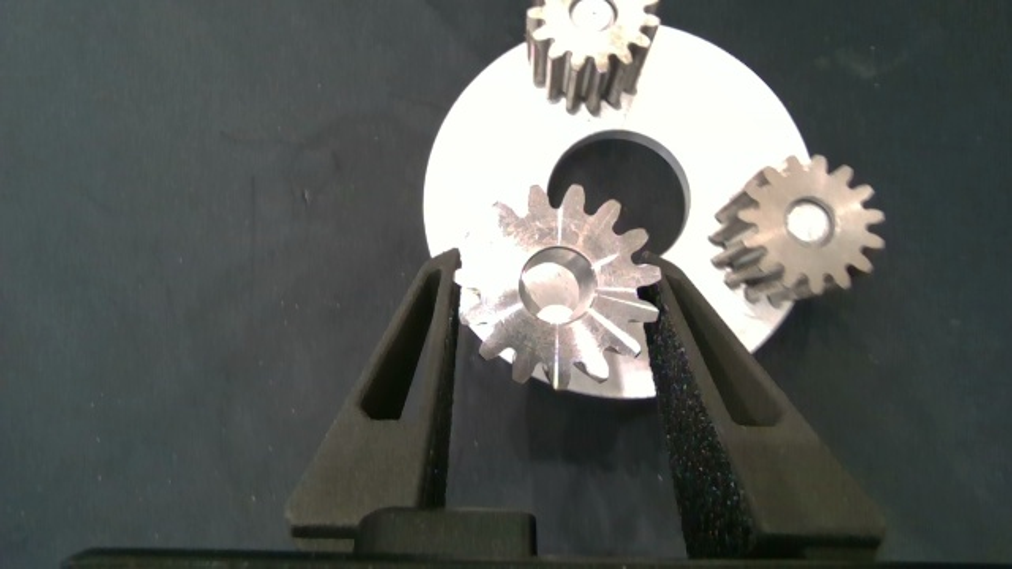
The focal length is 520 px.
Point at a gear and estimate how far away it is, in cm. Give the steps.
Location: (796, 220)
Opposite edges: (783, 170), (811, 295)
Size in pixels = sqrt((811 - 783)**2 + (295 - 170)**2) = 128 px
Real size ~ 3.8 cm
Depth = focal length * real size / size in pixels = 520 * 3.8 / 128 = 15.4 cm
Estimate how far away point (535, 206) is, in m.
0.10
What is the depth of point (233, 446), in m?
0.18
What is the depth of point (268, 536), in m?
0.18
